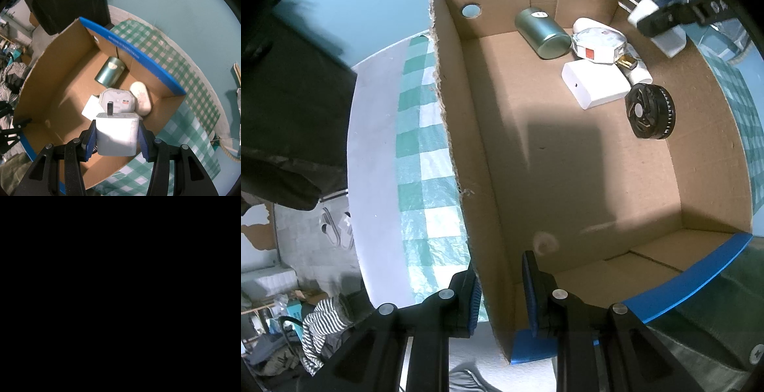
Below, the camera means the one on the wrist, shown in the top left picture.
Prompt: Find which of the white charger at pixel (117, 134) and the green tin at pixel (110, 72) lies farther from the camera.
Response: The green tin, it's more distant.

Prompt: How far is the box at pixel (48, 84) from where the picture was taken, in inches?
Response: The box at pixel (48, 84) sits about 7.2 inches away.

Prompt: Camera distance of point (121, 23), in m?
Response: Roughly 0.572 metres.

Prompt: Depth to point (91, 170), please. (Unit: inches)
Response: It's roughly 6.7 inches from the lens.

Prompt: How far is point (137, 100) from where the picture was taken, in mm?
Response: 186 millimetres from the camera.

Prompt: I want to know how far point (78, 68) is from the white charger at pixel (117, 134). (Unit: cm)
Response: Somewhere around 20.0 centimetres.

